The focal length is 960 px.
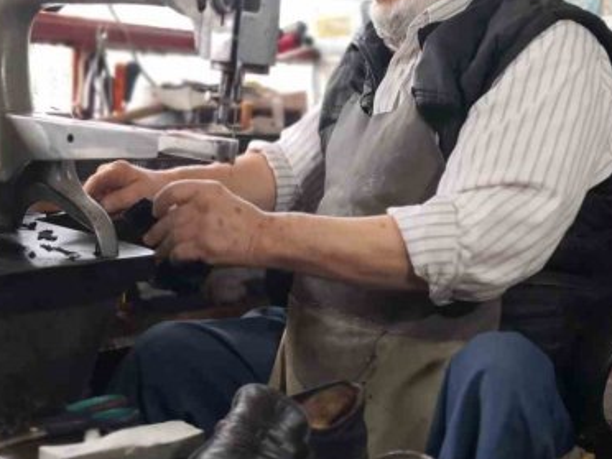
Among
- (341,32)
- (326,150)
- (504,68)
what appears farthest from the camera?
(341,32)

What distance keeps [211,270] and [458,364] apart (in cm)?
52

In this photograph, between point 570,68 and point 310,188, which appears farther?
point 310,188

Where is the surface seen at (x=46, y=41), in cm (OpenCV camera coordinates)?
(-62, -45, 227)

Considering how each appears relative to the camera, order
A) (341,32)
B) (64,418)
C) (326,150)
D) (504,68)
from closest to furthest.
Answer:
(64,418)
(504,68)
(326,150)
(341,32)

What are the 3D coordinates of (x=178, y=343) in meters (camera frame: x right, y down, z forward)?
(-0.18, 0.16, 1.34)

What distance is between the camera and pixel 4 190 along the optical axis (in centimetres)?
115

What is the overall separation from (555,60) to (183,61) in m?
1.55

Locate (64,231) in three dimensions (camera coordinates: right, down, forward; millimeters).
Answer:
(-313, 2, 1234)

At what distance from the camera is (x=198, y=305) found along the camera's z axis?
166cm

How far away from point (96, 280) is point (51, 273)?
0.06m

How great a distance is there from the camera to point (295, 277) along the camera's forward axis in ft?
4.55

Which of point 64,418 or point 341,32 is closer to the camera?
point 64,418

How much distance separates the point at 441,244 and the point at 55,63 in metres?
1.48

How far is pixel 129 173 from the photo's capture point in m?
1.31

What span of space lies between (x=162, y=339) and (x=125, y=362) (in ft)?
0.21

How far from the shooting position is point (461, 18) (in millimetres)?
1322

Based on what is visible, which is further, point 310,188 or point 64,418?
point 310,188

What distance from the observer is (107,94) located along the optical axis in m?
2.36

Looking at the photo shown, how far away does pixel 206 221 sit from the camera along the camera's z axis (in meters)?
1.16

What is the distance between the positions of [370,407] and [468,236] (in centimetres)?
29

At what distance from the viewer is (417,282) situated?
118cm

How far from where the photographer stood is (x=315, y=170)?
160 centimetres
